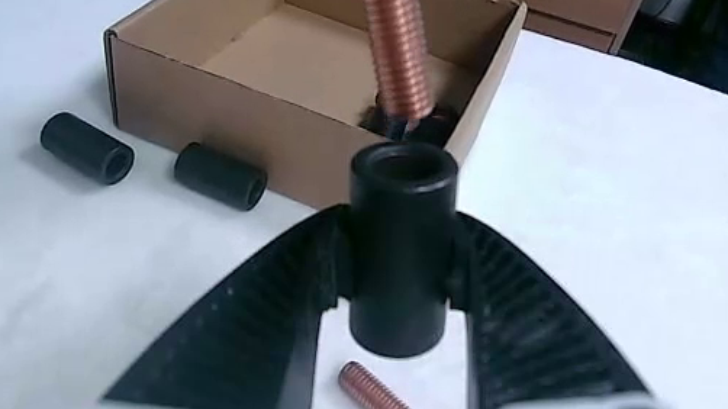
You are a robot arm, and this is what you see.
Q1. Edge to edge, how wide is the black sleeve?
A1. 2.0 cm

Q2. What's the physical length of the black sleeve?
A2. 4.5 cm

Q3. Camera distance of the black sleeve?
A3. 12.3 cm

